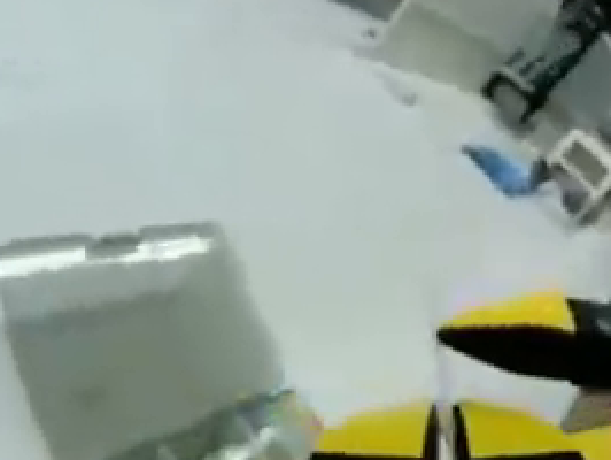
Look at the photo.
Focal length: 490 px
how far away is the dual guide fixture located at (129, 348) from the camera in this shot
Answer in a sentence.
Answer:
The camera sees the dual guide fixture located at (129, 348) at a depth of 26.0 centimetres.
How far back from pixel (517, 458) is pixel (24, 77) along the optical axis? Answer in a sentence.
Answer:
Along the optical axis, pixel (24, 77) is offset behind pixel (517, 458) by 34.7 centimetres.
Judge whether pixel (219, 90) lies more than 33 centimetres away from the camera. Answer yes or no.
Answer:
yes
